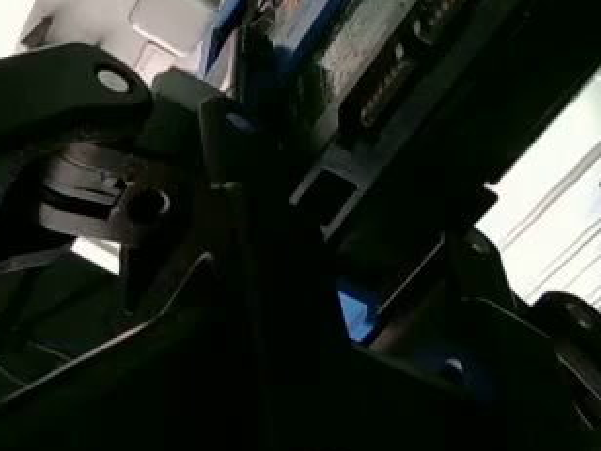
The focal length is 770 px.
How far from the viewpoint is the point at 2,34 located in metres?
0.46

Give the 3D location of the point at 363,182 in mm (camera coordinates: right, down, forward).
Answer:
(10, -7, 123)

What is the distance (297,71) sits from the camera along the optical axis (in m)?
0.15

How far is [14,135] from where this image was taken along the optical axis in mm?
90

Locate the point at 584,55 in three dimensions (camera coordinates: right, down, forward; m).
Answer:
(0.040, -0.024, 0.111)

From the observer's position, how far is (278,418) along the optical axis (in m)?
0.07

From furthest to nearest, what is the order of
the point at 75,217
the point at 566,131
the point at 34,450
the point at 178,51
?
1. the point at 566,131
2. the point at 178,51
3. the point at 75,217
4. the point at 34,450

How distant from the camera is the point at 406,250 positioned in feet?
0.43

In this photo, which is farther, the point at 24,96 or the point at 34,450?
the point at 24,96

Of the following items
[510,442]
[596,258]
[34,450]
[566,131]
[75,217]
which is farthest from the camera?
[596,258]

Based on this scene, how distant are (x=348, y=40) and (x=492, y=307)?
5.2 centimetres

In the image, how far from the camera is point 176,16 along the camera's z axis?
0.972 ft

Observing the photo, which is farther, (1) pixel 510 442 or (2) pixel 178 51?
(2) pixel 178 51

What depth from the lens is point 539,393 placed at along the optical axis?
96mm

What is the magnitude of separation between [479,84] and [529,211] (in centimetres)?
42.1

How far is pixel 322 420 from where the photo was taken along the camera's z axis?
7.6cm

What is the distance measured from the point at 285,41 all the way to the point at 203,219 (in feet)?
0.21

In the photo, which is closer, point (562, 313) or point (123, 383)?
point (123, 383)

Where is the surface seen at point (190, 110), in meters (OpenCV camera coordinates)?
(-0.018, -0.019, 0.124)

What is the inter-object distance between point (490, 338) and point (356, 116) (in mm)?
42

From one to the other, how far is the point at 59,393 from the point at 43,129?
1.47 inches

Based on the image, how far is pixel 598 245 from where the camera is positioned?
0.53m

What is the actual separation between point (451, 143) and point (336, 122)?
0.02 meters
